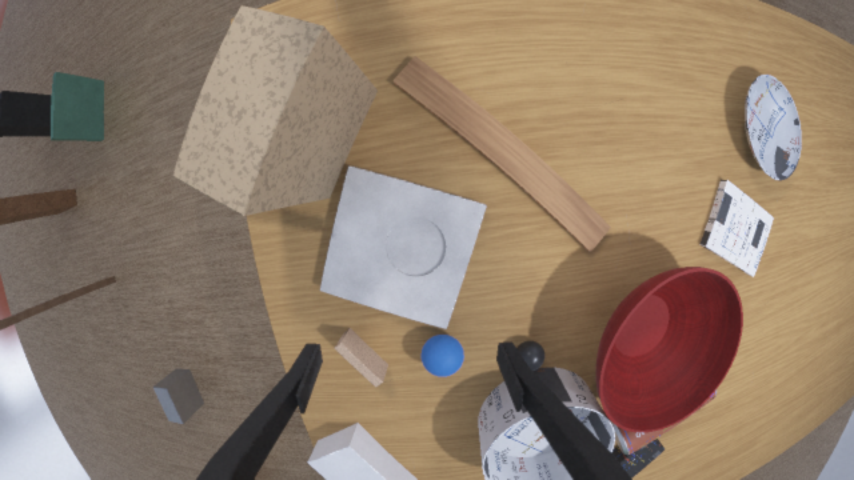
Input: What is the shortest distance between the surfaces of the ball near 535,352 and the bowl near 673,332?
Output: About 5 centimeters.
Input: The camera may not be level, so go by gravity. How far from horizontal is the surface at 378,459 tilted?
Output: About 90 deg.
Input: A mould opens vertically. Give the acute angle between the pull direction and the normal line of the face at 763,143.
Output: About 0 deg.
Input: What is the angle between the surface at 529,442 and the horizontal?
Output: About 0 deg.
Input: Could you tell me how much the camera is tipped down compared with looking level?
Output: About 79 deg.
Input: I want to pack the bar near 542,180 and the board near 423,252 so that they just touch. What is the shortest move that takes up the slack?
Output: About 3 centimeters.
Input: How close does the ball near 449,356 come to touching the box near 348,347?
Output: About 4 centimeters.
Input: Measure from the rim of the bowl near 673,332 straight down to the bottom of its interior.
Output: About 8 centimeters.
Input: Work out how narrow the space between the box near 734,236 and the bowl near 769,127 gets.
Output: About 4 centimeters.
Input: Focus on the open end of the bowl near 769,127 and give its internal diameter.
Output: About 12 centimeters.
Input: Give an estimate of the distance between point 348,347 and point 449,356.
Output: About 9 centimeters.
